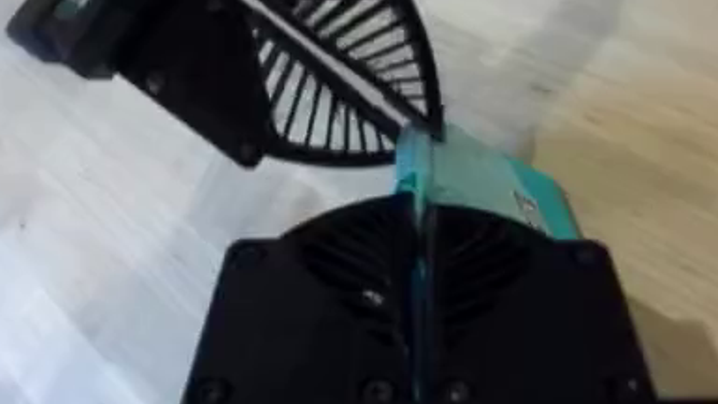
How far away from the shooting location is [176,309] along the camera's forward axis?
0.377 meters

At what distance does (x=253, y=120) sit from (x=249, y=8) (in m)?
0.036

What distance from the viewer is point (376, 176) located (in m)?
0.348

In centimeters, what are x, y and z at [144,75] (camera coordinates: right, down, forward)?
(-6.5, -3.9, 21.4)

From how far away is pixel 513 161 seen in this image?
0.286 meters

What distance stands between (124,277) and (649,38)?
0.307m

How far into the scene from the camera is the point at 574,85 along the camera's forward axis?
31.4 centimetres

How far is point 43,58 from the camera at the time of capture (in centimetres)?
20.2

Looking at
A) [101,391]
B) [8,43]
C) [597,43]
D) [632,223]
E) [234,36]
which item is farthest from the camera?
[8,43]

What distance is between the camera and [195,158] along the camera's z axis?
0.408m

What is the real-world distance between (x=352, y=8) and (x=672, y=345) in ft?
0.580

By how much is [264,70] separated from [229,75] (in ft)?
0.043

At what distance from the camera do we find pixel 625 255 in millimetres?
281

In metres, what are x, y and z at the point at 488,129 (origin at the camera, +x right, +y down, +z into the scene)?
(0.063, -0.035, 0.328)

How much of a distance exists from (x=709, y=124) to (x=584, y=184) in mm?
58

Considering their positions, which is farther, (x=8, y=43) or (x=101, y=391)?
(x=8, y=43)

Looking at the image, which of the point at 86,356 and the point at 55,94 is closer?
the point at 86,356

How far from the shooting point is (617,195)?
290mm

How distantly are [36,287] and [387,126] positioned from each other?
0.940 feet

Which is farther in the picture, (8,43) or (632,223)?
(8,43)

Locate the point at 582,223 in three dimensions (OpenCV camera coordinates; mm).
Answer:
(97, 9, 293)

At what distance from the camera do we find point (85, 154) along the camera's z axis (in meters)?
0.452

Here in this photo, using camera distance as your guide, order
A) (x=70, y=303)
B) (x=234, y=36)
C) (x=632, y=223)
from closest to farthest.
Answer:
(x=234, y=36) → (x=632, y=223) → (x=70, y=303)
